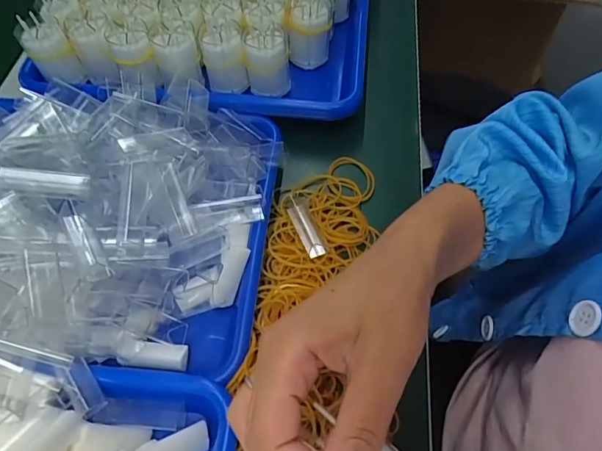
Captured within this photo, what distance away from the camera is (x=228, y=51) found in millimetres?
420

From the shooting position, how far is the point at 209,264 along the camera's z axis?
0.33m

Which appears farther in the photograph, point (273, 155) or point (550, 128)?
point (273, 155)

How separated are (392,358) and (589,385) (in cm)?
12.1

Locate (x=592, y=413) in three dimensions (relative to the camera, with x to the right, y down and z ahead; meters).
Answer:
(0.147, 0.095, 0.230)

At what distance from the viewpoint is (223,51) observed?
1.367 feet

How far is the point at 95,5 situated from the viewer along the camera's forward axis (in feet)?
1.45

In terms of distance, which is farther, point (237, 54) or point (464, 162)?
point (237, 54)

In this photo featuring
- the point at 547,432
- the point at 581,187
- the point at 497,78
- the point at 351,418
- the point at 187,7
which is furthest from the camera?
the point at 497,78

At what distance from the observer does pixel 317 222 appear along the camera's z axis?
0.38m

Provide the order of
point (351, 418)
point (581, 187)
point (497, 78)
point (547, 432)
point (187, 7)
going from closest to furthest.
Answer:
point (351, 418) → point (547, 432) → point (581, 187) → point (187, 7) → point (497, 78)

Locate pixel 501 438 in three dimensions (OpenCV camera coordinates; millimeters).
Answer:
(142, 151, 324)

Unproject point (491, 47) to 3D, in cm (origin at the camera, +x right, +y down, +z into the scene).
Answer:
(41.2, -38.5, 99.0)

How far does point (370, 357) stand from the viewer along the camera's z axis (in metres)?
0.19

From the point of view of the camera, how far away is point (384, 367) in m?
0.19

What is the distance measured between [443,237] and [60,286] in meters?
0.25

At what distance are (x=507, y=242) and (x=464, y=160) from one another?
5.8 cm

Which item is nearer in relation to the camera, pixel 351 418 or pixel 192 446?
pixel 351 418

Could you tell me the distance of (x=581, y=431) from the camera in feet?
0.77

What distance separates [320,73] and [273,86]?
6.2cm

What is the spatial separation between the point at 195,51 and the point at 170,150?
12.3cm

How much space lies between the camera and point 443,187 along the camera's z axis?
10.89 inches

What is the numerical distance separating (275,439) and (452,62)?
98.9 centimetres
